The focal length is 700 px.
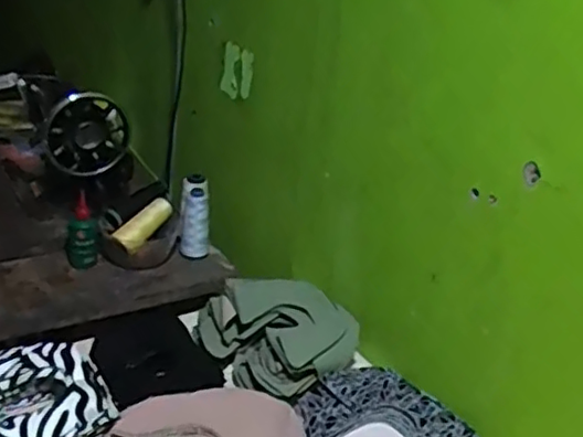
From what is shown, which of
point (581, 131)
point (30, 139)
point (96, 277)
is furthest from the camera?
point (30, 139)

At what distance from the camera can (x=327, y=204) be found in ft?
3.06

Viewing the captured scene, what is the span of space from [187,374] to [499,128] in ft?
1.52

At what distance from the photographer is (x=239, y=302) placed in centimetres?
87.5

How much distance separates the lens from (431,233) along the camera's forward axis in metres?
0.79

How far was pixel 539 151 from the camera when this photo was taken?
0.66 meters

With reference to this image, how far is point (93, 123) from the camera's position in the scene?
108.6 centimetres

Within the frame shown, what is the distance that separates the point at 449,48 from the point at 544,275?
0.831ft

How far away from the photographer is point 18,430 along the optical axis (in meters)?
0.70

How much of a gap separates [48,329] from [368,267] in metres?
0.44

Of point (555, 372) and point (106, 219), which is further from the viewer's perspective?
point (106, 219)

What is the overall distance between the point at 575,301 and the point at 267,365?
0.34 metres

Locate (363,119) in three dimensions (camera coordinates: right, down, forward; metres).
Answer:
(0.089, -0.122, 0.860)

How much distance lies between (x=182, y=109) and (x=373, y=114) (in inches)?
17.96

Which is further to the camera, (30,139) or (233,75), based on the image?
(30,139)

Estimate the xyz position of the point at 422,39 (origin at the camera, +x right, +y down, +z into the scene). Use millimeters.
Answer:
(142, -195, 757)

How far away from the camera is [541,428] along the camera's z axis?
713 mm

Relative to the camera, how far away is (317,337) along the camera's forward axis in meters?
0.84

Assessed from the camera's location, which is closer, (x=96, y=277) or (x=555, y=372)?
(x=555, y=372)

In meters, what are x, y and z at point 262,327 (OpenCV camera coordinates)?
(-0.036, 0.136, 0.873)

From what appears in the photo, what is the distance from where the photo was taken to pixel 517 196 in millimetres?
684

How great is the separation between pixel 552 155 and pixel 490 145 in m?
0.07

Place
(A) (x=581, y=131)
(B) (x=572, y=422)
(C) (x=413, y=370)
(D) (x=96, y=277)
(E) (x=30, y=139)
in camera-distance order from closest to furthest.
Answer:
(A) (x=581, y=131) < (B) (x=572, y=422) < (C) (x=413, y=370) < (D) (x=96, y=277) < (E) (x=30, y=139)
